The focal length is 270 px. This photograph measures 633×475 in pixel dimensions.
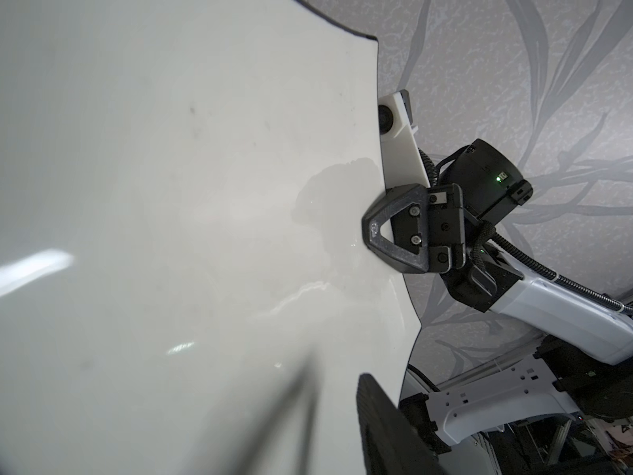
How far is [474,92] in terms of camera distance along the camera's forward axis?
59.2 centimetres

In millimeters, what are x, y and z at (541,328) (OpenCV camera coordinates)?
(270, 103, 347)

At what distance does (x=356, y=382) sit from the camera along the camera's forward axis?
14.0 cm

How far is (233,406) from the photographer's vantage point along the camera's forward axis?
0.248ft

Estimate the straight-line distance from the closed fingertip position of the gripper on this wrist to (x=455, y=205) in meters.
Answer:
0.19

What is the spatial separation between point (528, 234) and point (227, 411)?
79.6 cm

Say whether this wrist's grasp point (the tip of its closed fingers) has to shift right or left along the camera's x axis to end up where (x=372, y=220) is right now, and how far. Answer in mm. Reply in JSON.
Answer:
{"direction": "right", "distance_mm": 42}

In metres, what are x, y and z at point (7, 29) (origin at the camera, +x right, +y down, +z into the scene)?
(-0.046, -0.029, 0.036)

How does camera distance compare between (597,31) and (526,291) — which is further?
(597,31)

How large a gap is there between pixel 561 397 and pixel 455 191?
0.37 metres

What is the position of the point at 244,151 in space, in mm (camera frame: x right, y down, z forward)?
(-17, -19, 61)

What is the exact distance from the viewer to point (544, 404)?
1.324ft

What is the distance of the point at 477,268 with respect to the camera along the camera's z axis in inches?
11.60

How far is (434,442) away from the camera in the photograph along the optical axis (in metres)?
0.48

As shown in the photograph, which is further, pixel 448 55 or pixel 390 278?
pixel 448 55

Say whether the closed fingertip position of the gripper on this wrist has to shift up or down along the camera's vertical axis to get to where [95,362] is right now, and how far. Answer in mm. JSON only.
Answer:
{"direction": "up", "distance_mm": 31}

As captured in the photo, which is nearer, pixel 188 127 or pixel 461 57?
pixel 188 127

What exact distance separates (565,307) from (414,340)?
0.23m

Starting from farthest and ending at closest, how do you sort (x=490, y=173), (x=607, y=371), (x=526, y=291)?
(x=607, y=371) → (x=526, y=291) → (x=490, y=173)

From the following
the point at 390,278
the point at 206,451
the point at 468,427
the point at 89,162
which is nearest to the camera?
the point at 89,162

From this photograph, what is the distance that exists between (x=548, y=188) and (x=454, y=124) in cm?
24.5

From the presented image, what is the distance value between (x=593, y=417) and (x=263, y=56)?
55.2 centimetres

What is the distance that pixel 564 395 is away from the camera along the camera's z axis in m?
0.39

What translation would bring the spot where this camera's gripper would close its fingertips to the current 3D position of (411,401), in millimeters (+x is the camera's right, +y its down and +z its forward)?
(183, 236, 421)

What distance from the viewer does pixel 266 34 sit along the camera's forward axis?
0.220 ft

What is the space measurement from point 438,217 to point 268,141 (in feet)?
0.65

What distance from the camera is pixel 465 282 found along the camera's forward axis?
0.991ft
